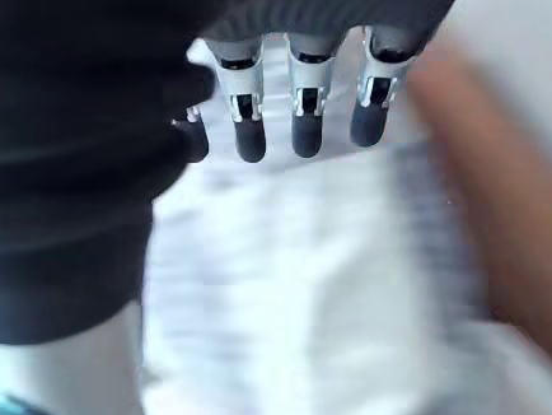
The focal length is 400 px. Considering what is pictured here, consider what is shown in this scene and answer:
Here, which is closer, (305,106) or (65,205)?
(65,205)

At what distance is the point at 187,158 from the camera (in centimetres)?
7.7

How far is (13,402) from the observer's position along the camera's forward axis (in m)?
0.079

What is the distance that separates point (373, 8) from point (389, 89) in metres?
0.078

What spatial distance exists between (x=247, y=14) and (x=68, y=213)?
5.5 cm

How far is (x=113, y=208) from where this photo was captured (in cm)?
6.7

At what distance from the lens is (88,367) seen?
0.267ft

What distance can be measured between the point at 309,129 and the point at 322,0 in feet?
0.399

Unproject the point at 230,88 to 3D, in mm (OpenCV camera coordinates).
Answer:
(-19, -51, 171)

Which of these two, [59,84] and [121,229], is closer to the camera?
[59,84]

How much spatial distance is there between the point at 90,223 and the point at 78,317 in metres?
0.022

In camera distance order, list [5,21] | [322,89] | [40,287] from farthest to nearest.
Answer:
[322,89] > [40,287] > [5,21]

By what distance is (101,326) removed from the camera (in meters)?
0.080

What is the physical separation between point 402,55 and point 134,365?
0.423ft

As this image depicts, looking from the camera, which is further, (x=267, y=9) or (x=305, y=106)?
(x=305, y=106)

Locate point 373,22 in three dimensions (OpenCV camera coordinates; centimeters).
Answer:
(2.4, -4.5, 9.8)

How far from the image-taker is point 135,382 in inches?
4.07

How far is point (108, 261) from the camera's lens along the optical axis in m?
0.074

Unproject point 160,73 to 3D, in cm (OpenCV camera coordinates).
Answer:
(-1.8, -2.1, 6.1)

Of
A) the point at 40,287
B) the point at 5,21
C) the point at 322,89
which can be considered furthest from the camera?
the point at 322,89

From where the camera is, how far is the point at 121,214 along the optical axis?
0.069 m

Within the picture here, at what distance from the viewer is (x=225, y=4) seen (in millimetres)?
67
